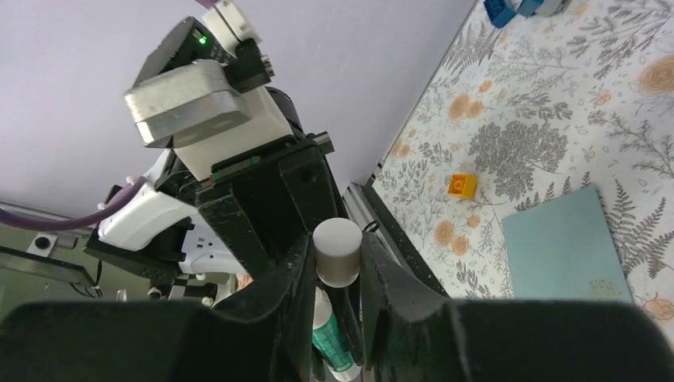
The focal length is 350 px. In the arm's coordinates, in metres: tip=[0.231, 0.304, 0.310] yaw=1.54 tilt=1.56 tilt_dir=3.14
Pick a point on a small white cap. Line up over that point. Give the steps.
Small white cap: pixel (338, 235)
Going straight down, the gripper lands at: (669, 338)
Offset right in the picture ≈ 0.011 m (measured in the arm's xy plane; from this camera angle, the point appears left of the landing spot)
Offset up in the picture ≈ -0.007 m (measured in the arm's xy plane; from this camera angle, the point appears above the landing spot)
Picture right, in the arm's axes = (cos(yaw), sin(yaw)) = (cos(1.54), sin(1.54)) = (0.031, 1.000)
Picture up, in the arm's axes = (-sin(yaw), cos(yaw)) = (-1.000, 0.031)
Move = offset right × picture right + offset up × picture up = 0.011 × (0.031, 1.000) + (-0.007) × (-1.000, 0.031) = (0.007, 0.011) m
New position = tip + move = (0.231, 0.304) + (0.007, 0.011) = (0.238, 0.315) m
Distance to move = √(0.007² + 0.011²) = 0.013 m
Already lined up (within 0.02 m)? 0.013 < 0.02, so yes
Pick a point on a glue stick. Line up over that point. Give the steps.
Glue stick: pixel (326, 338)
Going straight down, the gripper lands at: (669, 338)
Offset right in the picture ≈ -0.059 m
Offset up in the picture ≈ -0.024 m
Picture right, in the arm's axes = (cos(yaw), sin(yaw)) = (cos(1.54), sin(1.54)) = (0.031, 1.000)
Picture up, in the arm's axes = (-sin(yaw), cos(yaw)) = (-1.000, 0.031)
Move = offset right × picture right + offset up × picture up = -0.059 × (0.031, 1.000) + (-0.024) × (-1.000, 0.031) = (0.022, -0.060) m
New position = tip + move = (0.231, 0.304) + (0.022, -0.060) = (0.253, 0.244) m
Distance to move = √(0.022² + (-0.060)²) = 0.064 m
Already lined up (within 0.02 m)? 0.064 ≥ 0.02, so no
